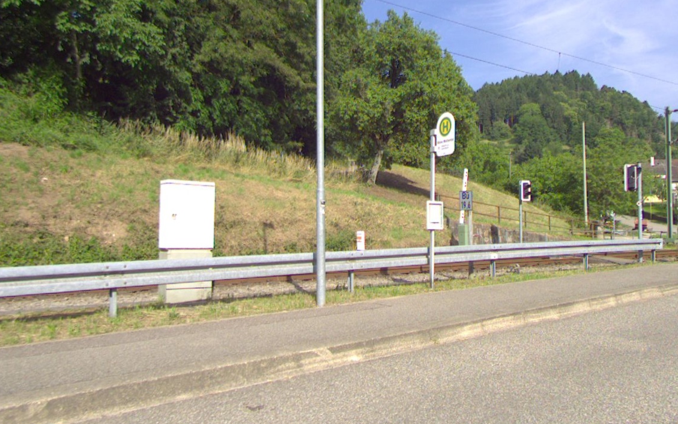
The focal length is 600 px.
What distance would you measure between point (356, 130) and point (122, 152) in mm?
13817

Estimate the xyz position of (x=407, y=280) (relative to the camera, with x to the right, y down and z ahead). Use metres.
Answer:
(1.44, 1.38, 12.53)

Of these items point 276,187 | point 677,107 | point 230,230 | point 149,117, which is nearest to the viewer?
point 230,230

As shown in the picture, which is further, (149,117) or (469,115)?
(469,115)

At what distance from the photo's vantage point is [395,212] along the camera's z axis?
79.2 ft

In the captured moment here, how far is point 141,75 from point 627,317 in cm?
2145

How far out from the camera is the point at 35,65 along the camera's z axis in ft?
75.6

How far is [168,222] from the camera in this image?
873cm

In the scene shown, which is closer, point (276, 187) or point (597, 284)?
point (597, 284)

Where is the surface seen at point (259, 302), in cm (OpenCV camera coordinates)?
(-114, 125, 853)

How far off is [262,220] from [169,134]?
7345 mm

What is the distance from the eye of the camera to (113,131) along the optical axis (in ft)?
76.8

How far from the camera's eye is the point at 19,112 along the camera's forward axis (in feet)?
67.9

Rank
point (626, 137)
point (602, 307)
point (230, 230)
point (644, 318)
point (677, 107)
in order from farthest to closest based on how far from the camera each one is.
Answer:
1. point (626, 137)
2. point (677, 107)
3. point (230, 230)
4. point (602, 307)
5. point (644, 318)

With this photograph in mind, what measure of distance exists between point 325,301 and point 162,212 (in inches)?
108

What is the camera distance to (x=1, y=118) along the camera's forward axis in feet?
65.2

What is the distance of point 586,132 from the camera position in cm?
4446

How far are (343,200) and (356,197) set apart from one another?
101 centimetres

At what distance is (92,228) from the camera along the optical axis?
1613 centimetres

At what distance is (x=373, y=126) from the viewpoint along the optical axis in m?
31.2

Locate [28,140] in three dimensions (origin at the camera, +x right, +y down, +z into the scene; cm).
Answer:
(-958, -211, 1840)

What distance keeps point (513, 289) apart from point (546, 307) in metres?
1.77

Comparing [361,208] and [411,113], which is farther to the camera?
[411,113]
